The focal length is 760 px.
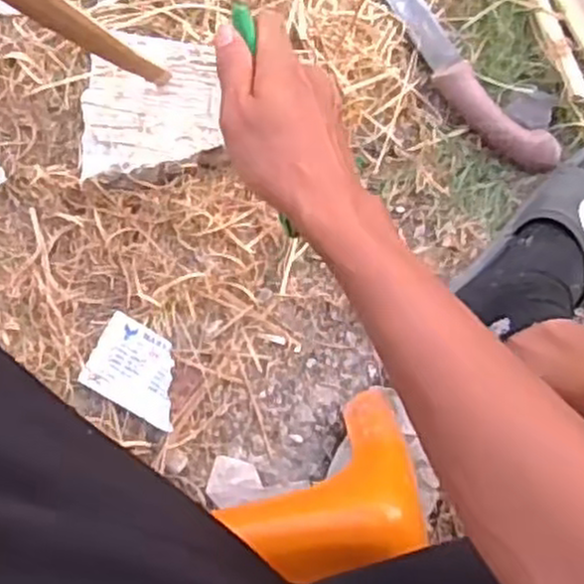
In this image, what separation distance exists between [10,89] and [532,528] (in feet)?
1.868

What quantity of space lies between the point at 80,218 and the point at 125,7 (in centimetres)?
19.4

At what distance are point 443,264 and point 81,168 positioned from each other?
1.135 ft

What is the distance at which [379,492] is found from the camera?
20.99 inches

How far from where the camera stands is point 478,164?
0.725 meters

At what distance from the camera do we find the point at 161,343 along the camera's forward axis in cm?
67.8

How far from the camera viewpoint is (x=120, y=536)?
13.12 inches

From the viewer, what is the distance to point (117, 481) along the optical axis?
36.1 centimetres

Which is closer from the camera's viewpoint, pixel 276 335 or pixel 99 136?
pixel 99 136

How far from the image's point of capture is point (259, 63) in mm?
413

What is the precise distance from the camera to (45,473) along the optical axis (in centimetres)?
32.5

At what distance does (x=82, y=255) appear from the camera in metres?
0.683

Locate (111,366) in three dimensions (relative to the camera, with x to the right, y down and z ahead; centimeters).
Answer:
(-16.0, 6.5, 66.8)

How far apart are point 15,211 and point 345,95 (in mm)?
317

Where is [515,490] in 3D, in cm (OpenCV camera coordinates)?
(8.9, 7.9, 32.4)

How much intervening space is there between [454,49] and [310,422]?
0.367 m

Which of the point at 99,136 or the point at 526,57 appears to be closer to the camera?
the point at 99,136

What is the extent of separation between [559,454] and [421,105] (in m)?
0.459

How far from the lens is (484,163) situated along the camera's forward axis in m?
0.726

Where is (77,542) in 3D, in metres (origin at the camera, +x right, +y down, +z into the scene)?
(-0.089, 0.103, 0.318)

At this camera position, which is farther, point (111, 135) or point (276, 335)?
point (276, 335)
